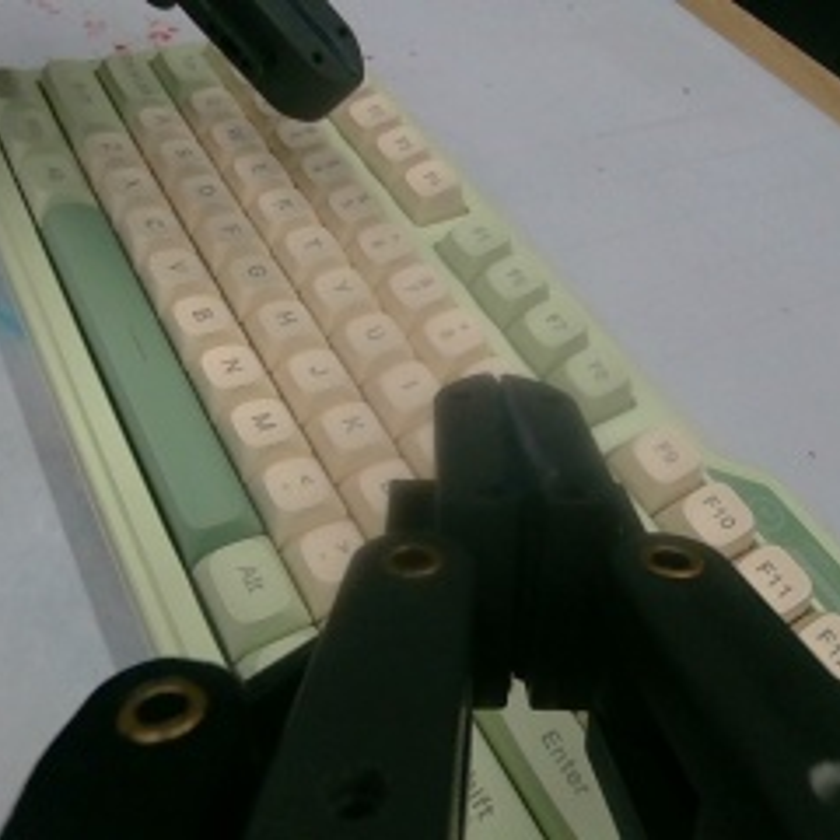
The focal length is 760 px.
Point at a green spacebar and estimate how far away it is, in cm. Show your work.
Location: (204, 498)
Edges: (109, 394), (175, 361)
Apparent size = sqrt((175 - 109)**2 + (394 - 361)**2) = 74 px
Actual size ~ 1.7 cm
Depth = focal length * actual size / apparent size = 760 * 1.7 / 74 = 17.5 cm
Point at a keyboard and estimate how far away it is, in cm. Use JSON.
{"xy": [271, 271], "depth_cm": 21.1}
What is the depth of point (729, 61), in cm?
43.0
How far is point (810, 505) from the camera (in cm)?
23.9
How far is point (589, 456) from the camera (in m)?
0.091
